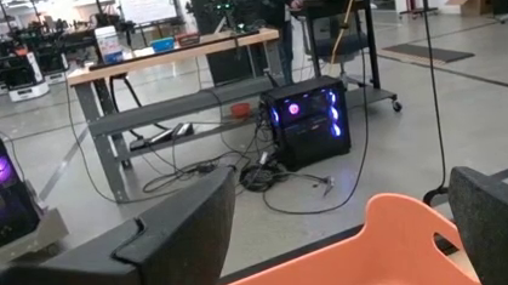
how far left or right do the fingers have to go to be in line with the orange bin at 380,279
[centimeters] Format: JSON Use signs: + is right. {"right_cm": 5.2}
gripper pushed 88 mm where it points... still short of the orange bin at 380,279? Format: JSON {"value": true}
